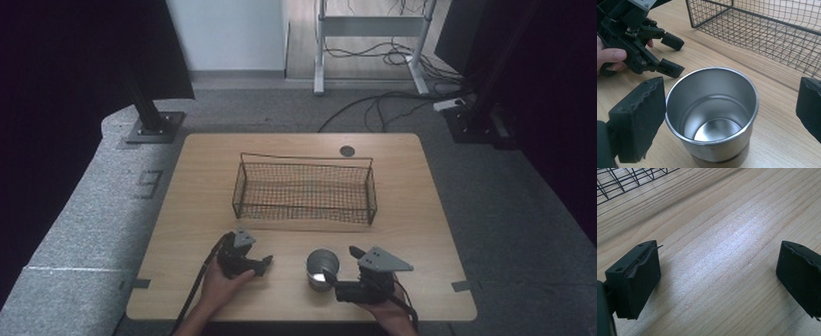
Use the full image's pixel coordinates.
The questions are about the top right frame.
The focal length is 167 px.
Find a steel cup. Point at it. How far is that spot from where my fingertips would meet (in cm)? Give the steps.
Where the fingertips would meet: pixel (729, 85), depth ≈ 11.2 cm
Steel cup: pixel (713, 113), depth ≈ 20.8 cm
Ahead = object depth − fingertip depth = 20.8 − 11.2 = 9.6 cm
Right of the fingertips ≈ -1.2 cm
Down from the fingertips ≈ 4.1 cm
Distance = √(ahead² + right² + down²) = √(9.6² + (-1.2)² + 4.1²) = 10.5 cm
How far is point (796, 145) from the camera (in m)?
0.185
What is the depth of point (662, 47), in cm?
36.1
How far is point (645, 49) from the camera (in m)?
0.253
